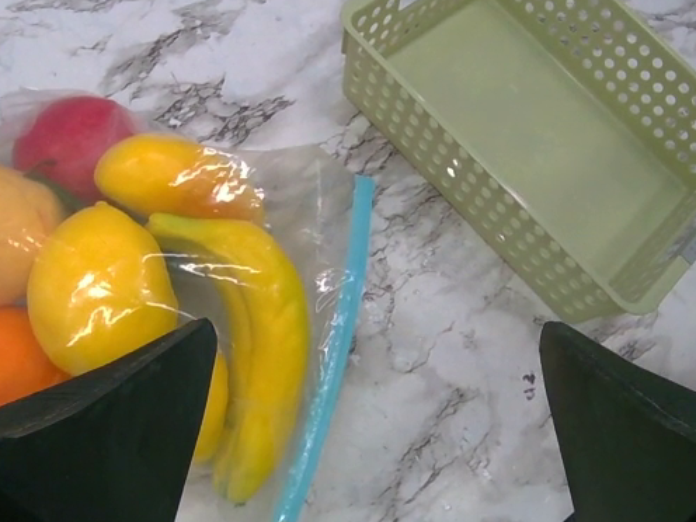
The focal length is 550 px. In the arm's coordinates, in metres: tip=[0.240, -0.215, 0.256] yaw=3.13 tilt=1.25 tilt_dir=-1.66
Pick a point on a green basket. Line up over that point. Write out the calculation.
Green basket: pixel (591, 157)
Where the gripper would land: (315, 408)
Gap right in the picture ≈ 0.235 m
Gap up in the picture ≈ 0.229 m
Picture right, in the arm's axes = (cos(yaw), sin(yaw)) = (cos(3.13), sin(3.13)) = (-1.000, 0.012)
Picture up, in the arm's axes = (-sin(yaw), cos(yaw)) = (-0.012, -1.000)
Move = gap right × picture right + gap up × picture up = 0.235 × (-1.000, 0.012) + 0.229 × (-0.012, -1.000) = (-0.238, -0.226) m
Target = tip + move = (0.240, -0.215) + (-0.238, -0.226) = (0.002, -0.441) m
Length of the move = √((-0.238)² + (-0.226)²) = 0.328 m
Already lined up (within 0.02 m)? 0.328 ≥ 0.02, so no
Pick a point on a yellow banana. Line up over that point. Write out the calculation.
Yellow banana: pixel (251, 271)
Where the gripper would land: (315, 408)
Gap right in the picture ≈ -0.042 m
Gap up in the picture ≈ 0.068 m
Picture right, in the arm's axes = (cos(yaw), sin(yaw)) = (cos(3.13), sin(3.13)) = (-1.000, 0.012)
Picture up, in the arm's axes = (-sin(yaw), cos(yaw)) = (-0.012, -1.000)
Move = gap right × picture right + gap up × picture up = -0.042 × (-1.000, 0.012) + 0.068 × (-0.012, -1.000) = (0.041, -0.069) m
Target = tip + move = (0.240, -0.215) + (0.041, -0.069) = (0.281, -0.284) m
Length of the move = √(0.041² + (-0.069)²) = 0.080 m
Already lined up (within 0.02 m)? 0.080 ≥ 0.02, so no
